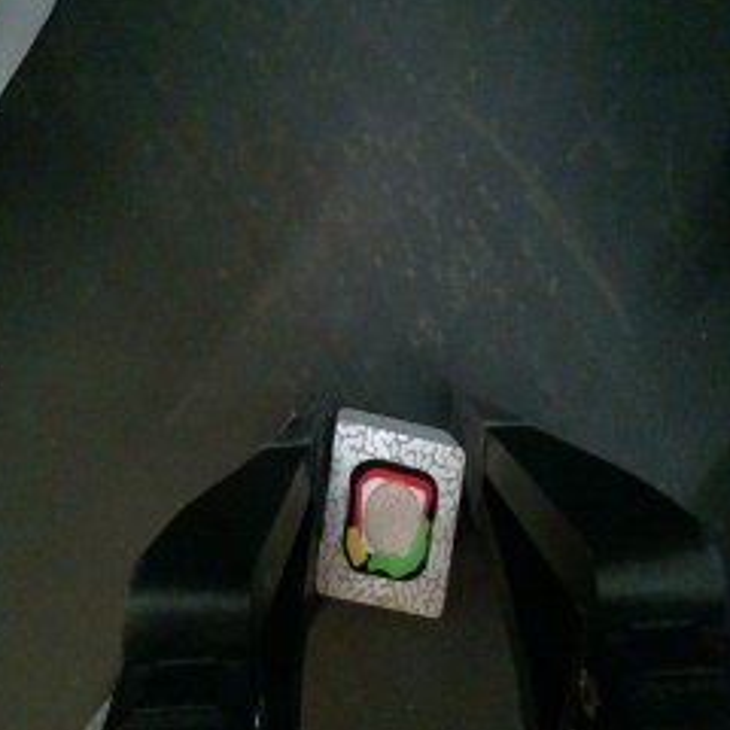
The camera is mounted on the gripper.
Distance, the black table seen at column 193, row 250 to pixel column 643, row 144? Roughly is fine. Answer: 14 centimetres
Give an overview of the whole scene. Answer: Two black gripper fingers are on either side of a small block with a sushi-roll-like picture on its face, showing red, green and yellow around a pale center. Behind them is a dark, dimly lit surface with scuffs and speckles, and a small pale patch shows in the top left corner.
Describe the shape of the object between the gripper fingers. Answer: It is a rectangular block with slightly rounded corners.
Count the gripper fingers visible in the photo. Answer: Two gripper fingers.
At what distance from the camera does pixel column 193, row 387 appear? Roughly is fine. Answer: 16 centimetres
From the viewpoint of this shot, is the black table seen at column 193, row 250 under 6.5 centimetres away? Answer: no
